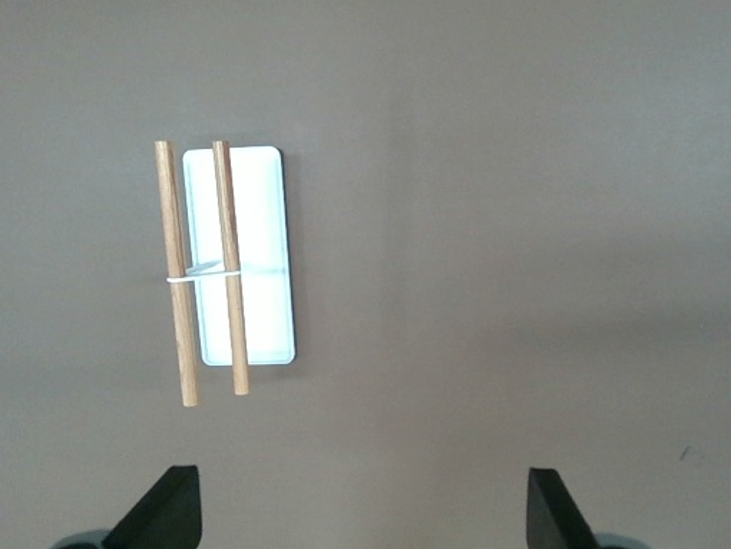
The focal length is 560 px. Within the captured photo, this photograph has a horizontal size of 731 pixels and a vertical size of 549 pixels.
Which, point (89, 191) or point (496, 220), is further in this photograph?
point (89, 191)

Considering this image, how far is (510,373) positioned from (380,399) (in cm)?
15.2

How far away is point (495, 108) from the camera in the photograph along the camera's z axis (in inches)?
23.04

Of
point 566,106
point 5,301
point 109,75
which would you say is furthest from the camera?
point 5,301

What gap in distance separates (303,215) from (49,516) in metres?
0.49

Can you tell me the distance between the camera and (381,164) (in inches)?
23.76

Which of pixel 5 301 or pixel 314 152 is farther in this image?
pixel 5 301

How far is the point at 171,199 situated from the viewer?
495 mm

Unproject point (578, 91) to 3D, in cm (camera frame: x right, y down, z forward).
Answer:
(22.4, -19.3, 57.5)

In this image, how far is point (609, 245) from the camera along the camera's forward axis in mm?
591

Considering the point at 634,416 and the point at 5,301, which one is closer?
the point at 634,416

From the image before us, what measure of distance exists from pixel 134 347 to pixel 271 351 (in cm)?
16.3

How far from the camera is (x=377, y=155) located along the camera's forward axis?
603 mm

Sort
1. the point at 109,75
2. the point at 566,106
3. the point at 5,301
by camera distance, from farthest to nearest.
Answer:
the point at 5,301, the point at 109,75, the point at 566,106

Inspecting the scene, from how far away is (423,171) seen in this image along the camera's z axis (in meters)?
0.60

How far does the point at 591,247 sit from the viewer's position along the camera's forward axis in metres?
0.59

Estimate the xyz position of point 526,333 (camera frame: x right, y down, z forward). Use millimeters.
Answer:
(181, 66, 611)

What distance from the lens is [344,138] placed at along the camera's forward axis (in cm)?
60.4

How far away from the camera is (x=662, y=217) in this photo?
1.910ft

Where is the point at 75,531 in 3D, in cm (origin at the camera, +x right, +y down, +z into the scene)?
(-35.7, 31.7, 69.2)

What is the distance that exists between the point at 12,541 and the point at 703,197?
91.0cm

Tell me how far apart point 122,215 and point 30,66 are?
184 millimetres

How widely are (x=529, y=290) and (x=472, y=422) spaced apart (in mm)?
165
